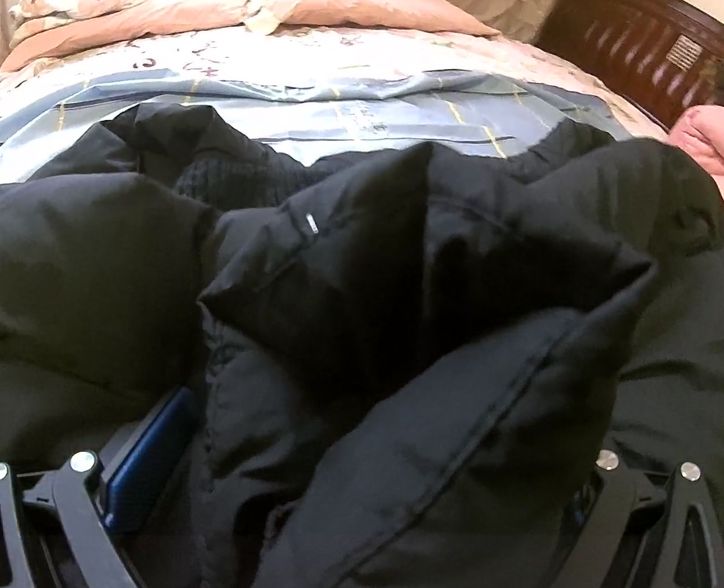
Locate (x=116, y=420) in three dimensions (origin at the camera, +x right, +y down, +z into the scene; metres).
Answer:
(-0.072, 0.038, 0.082)

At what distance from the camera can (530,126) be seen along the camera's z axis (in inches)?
15.88

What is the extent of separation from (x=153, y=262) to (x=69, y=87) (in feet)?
1.28

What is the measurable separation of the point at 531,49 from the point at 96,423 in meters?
1.42

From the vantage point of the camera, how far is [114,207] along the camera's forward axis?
0.285ft

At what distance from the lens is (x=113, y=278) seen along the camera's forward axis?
0.09 m

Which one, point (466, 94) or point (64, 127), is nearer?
point (64, 127)

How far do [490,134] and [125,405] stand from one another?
40.0cm

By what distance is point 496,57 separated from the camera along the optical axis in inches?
26.44

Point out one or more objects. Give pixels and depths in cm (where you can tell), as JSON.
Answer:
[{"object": "black puffer jacket", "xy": [52, 278]}, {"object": "blue checked bedcover", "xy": [370, 109], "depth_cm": 34.3}, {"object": "dark wooden headboard", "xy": [649, 51]}]

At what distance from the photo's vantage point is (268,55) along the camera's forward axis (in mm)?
442

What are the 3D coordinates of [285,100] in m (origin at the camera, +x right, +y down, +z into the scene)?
(-0.077, -0.200, 0.325)

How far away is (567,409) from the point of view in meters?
0.05

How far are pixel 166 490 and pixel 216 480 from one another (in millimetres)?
18

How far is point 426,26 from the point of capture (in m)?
0.72

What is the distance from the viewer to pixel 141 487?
6.3 cm

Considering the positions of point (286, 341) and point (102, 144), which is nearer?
point (286, 341)

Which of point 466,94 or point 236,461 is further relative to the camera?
point 466,94
